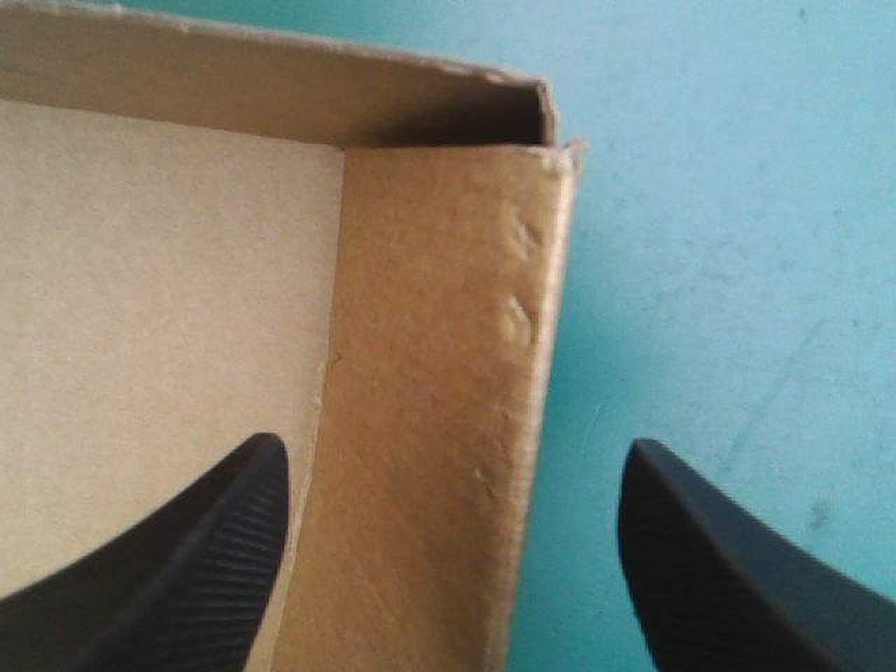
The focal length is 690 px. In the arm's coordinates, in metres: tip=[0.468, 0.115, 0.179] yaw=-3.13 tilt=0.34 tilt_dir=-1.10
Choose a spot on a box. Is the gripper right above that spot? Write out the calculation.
Box: pixel (297, 237)
Going straight down, the gripper lands at: (495, 390)
Offset right in the image ≈ -0.054 m
Offset up in the image ≈ 0.046 m
Image right, in the arm's axes = (cos(yaw), sin(yaw)) = (cos(-3.13), sin(-3.13)) = (-1.000, -0.012)
Image up, in the arm's axes = (-sin(yaw), cos(yaw)) = (0.012, -1.000)
Move = offset right × image right + offset up × image up = -0.054 × (-1.000, -0.012) + 0.046 × (0.012, -1.000) = (0.055, -0.045) m
New position = tip + move = (0.468, 0.115) + (0.055, -0.045) = (0.523, 0.070) m
Length of the move = √(0.055² + (-0.045)²) = 0.071 m
Lined up (within 0.02 m)? 0.071 ≥ 0.02, so no
